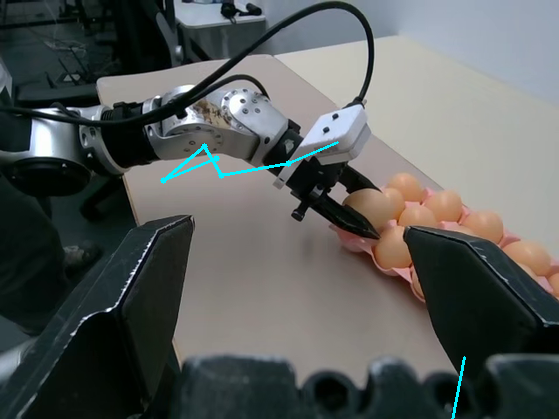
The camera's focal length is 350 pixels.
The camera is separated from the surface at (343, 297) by 33.9 cm.
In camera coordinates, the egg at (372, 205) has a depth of 35.3 cm.
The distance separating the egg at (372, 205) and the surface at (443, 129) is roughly 32.2 cm.
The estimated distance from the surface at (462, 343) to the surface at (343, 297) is 27.1 cm.
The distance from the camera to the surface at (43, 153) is 28.7 cm.
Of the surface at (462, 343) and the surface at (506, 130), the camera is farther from the surface at (506, 130).
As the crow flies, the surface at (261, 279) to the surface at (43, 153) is 22.5 cm.
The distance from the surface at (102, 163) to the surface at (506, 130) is 62.2 cm.
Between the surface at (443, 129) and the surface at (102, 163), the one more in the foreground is the surface at (102, 163).
